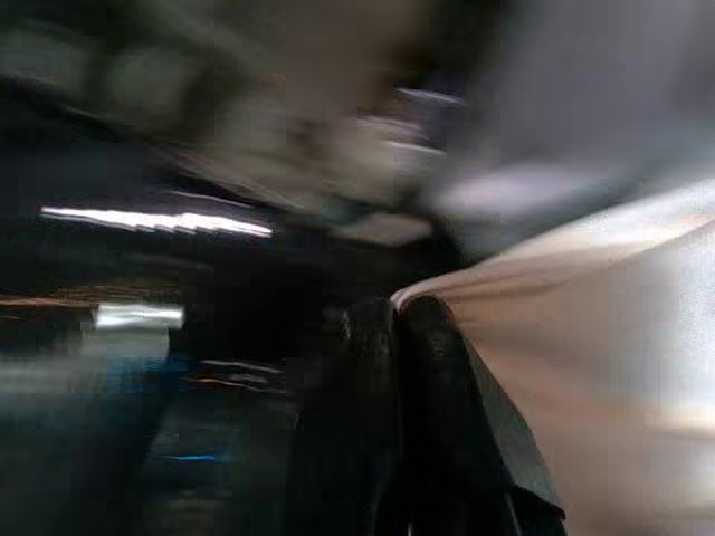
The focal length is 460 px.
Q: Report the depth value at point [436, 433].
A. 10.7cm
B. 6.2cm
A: B.
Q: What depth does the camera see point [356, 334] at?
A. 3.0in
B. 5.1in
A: A.
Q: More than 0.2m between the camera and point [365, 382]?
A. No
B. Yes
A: A.
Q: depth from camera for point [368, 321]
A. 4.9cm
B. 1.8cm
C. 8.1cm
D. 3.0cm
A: C.
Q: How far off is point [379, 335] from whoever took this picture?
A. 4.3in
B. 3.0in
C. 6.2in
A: B.
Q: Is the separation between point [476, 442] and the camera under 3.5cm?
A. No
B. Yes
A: A.
